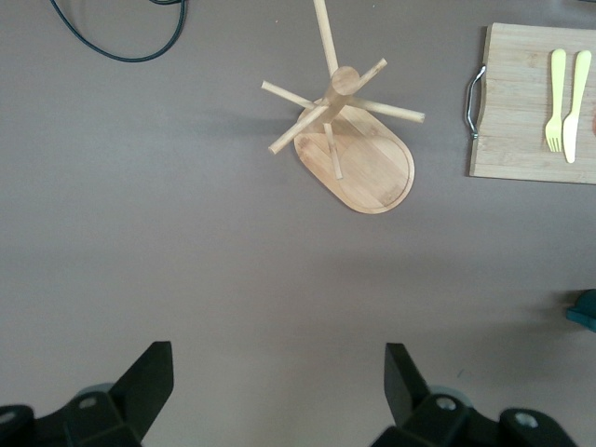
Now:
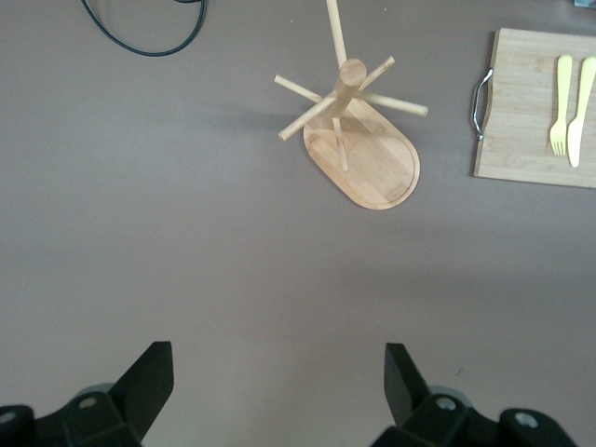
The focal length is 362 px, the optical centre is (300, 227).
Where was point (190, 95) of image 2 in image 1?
[174, 102]
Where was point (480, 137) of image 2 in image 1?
[474, 136]
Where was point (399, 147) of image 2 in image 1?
[393, 149]
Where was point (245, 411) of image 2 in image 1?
[245, 423]
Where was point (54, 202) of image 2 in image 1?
[35, 218]
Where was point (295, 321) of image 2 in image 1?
[293, 331]
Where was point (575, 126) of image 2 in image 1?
[570, 121]
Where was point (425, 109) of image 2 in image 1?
[422, 116]
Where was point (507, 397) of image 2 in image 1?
[509, 398]
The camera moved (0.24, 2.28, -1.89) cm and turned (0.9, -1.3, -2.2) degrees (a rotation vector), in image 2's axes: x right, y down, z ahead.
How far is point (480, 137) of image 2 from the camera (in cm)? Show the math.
In image 1: (474, 136)
Lens distortion: small
Without the rotation = (474, 136) rotated by (-0.9, 1.3, 2.2) degrees = (487, 148)
Shift in y = 148 - 137 = 11 px
Pixels from centre = 148 - 227 = -79 px
Depth = (focal length * move down - pixels from centre * move ahead) / shift = (362 * 2.28 - (-79) * (-1.89)) / 11 = (825.36 - 149.31) / 11 = 676.05 / 11 = 61.5 cm
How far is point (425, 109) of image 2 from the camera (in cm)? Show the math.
In image 1: (422, 116)
Lens distortion: small
Without the rotation = (422, 116) rotated by (-0.9, 1.3, 2.2) degrees = (435, 126)
Shift in y = 126 - 109 = 17 px
Pixels from centre = 126 - 227 = -101 px
Depth = (focal length * move down - pixels from centre * move ahead) / shift = (362 * 2.28 - (-101) * (-1.89)) / 17 = (825.36 - 190.89) / 17 = 634.47 / 17 = 37.3 cm
